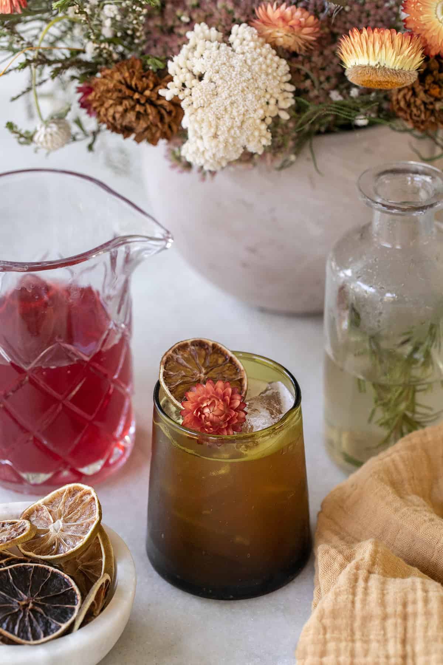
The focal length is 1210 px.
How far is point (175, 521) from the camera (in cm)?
65.0
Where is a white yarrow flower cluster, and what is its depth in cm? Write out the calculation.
Pixel: (227, 94)
Edge pixels: (220, 168), (234, 26)
Span in the image = √((234 - 220)² + (168 - 26)²) = 143 px
Real span ≈ 8.1 cm
Distance = focal length × real span / span in the image = 1210 × 8.1 / 143 = 68.5 cm
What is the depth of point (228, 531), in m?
0.638
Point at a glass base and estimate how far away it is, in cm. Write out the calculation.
Pixel: (234, 589)
Edge pixels: (154, 569), (291, 581)
Span in the image = √((291 - 154)² + (581 - 569)²) = 138 px
Real span ≈ 7.5 cm
Distance = focal length × real span / span in the image = 1210 × 7.5 / 138 = 65.8 cm
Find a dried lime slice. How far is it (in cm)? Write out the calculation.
Pixel: (199, 368)
Edge pixels: (160, 370), (242, 365)
Span in the image = √((242 - 160)² + (370 - 365)²) = 82 px
Real span ≈ 4.5 cm
Distance = focal length × real span / span in the image = 1210 × 4.5 / 82 = 66.4 cm
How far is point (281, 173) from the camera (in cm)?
76.5
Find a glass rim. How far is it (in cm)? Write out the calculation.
Pixel: (240, 433)
Edge pixels: (168, 423), (299, 389)
Span in the image = √((299 - 168)² + (423 - 389)²) = 135 px
Real span ≈ 7.1 cm
Distance = focal length × real span / span in the image = 1210 × 7.1 / 135 = 63.6 cm
